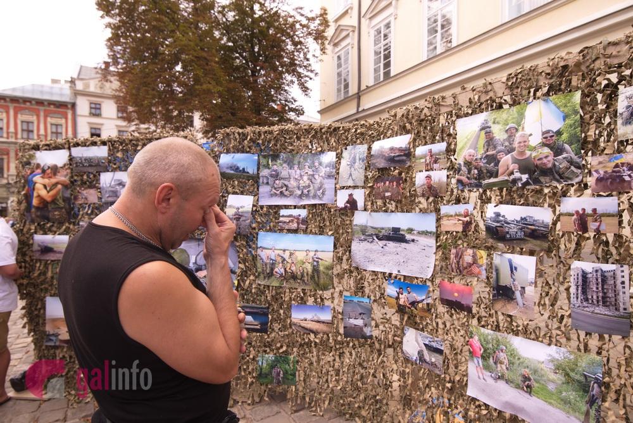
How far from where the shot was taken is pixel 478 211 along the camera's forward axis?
85.0 inches

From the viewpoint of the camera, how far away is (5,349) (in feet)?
11.7

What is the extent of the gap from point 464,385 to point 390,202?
4.33ft

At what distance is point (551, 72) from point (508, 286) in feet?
3.92

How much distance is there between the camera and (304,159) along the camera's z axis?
122 inches

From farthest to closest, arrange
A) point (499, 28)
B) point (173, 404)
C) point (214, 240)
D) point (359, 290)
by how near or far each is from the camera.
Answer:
point (499, 28)
point (359, 290)
point (214, 240)
point (173, 404)

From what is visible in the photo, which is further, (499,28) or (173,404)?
(499,28)

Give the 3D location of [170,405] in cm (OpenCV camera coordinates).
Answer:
(-53, 70, 125)

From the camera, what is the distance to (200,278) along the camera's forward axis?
131 inches

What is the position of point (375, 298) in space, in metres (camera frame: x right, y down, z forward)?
(0.47, 0.70, 2.77)

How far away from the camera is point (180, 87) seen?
495 inches

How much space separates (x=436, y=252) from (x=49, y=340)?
13.2ft

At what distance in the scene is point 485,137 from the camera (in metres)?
2.12

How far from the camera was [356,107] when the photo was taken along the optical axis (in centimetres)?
1506

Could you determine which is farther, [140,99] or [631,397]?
[140,99]

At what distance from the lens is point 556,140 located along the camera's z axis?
182 cm

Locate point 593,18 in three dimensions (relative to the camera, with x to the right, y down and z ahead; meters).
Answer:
(5.90, -4.12, 7.37)

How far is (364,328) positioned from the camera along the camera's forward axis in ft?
9.31

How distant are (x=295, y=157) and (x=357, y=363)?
1.86 metres

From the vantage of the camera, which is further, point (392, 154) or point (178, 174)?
point (392, 154)

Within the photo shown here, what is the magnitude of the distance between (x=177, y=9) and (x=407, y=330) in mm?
13342

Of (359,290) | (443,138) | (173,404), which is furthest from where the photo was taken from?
(359,290)

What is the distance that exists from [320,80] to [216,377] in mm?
18493
